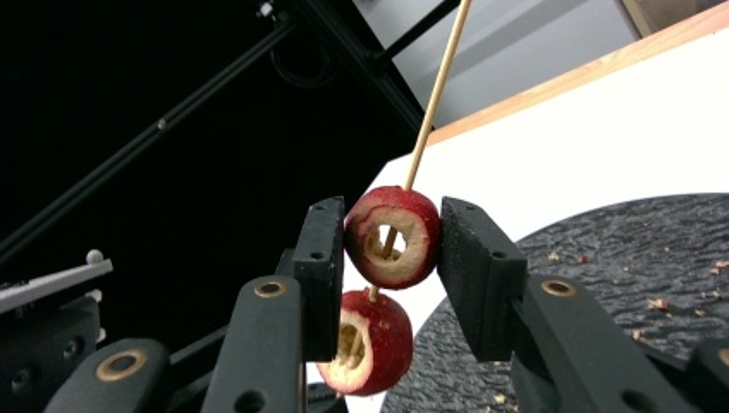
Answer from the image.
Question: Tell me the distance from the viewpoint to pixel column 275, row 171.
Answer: 51.6in.

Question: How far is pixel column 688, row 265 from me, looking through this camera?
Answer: 5.9in.

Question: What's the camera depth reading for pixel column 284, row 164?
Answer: 52.4in.

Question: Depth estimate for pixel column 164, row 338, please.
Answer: 41.1in.

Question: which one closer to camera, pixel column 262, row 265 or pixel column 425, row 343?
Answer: Pixel column 425, row 343.

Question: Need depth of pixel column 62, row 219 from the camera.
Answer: 36.6in.

